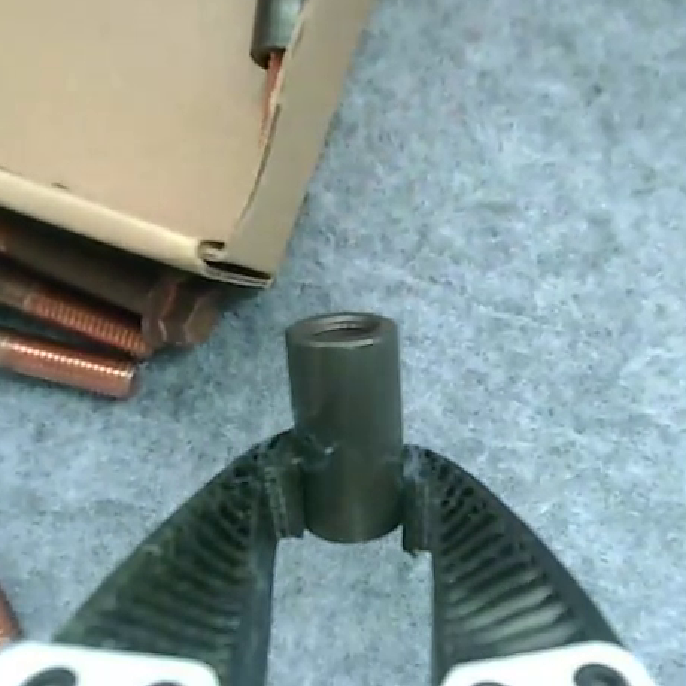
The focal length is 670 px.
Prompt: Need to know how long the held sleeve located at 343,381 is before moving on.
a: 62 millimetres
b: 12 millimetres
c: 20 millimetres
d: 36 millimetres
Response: d

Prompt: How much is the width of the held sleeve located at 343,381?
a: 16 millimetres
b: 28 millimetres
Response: a

